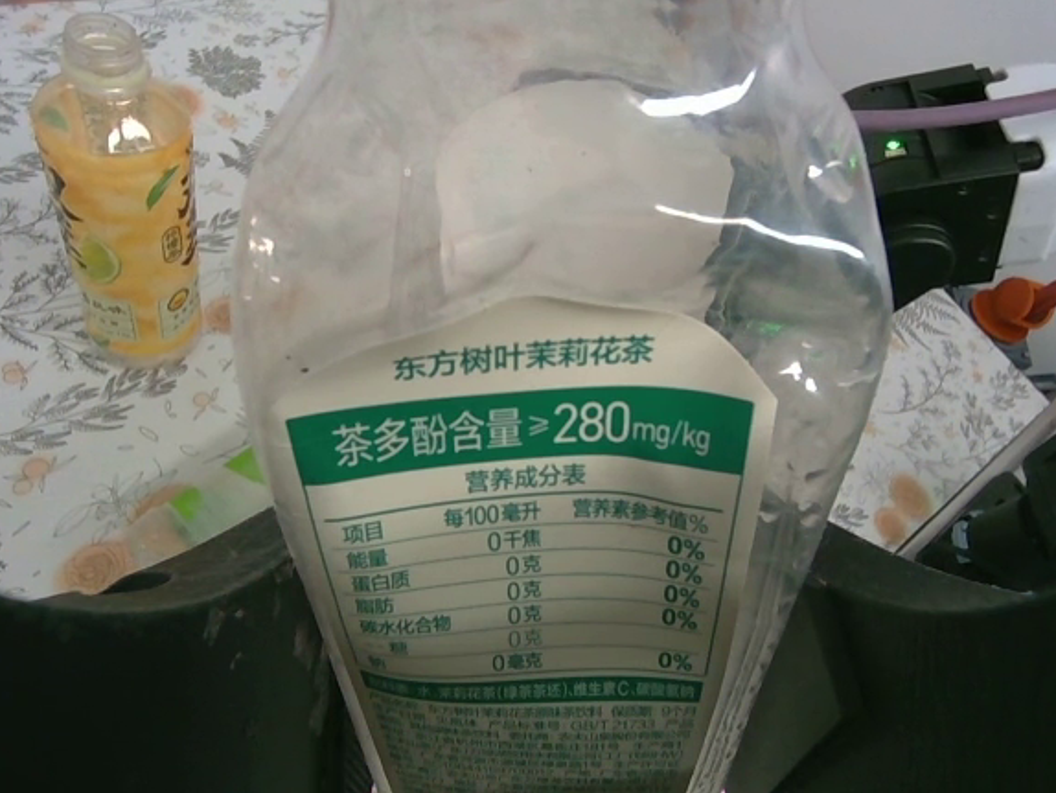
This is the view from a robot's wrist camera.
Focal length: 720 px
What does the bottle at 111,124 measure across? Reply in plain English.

6.1cm

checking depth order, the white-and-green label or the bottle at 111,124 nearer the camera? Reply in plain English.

That would be the white-and-green label.

